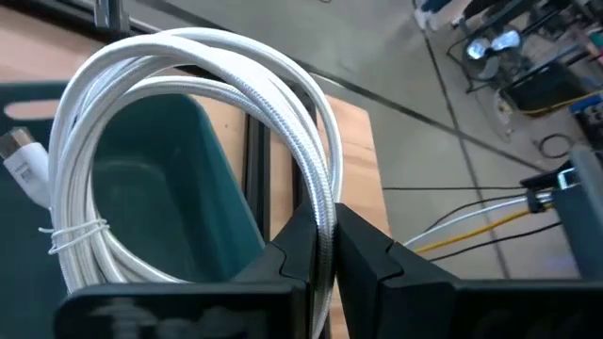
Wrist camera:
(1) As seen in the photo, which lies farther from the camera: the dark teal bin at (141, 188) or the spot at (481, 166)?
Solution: The spot at (481, 166).
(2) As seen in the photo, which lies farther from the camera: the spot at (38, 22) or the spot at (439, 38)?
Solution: The spot at (439, 38).
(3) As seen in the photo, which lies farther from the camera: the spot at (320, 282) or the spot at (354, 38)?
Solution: The spot at (354, 38).
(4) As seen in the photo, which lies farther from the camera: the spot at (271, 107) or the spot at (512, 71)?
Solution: The spot at (512, 71).
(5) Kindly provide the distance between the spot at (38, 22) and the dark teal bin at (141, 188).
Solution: Roughly 0.16 m.
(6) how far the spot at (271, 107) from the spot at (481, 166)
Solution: Roughly 2.83 m.
